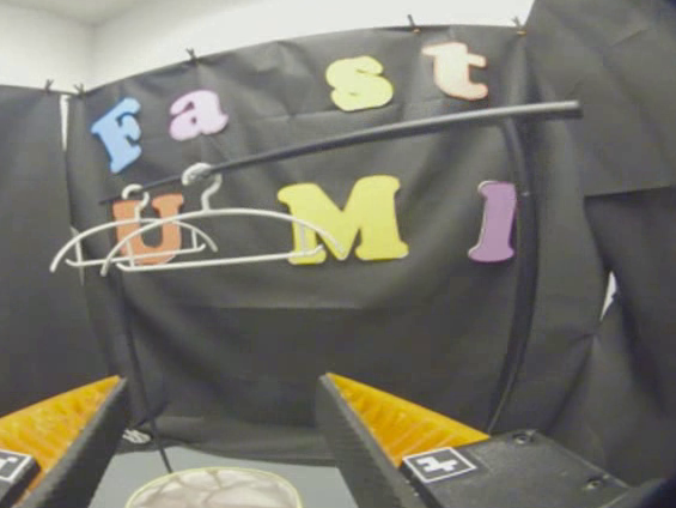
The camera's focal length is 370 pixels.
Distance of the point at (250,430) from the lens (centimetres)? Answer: 123.3 centimetres
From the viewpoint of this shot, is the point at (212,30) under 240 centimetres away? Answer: yes
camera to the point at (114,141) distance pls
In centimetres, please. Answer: 110.7 centimetres
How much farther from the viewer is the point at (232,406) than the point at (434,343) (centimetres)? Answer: 19.6 centimetres
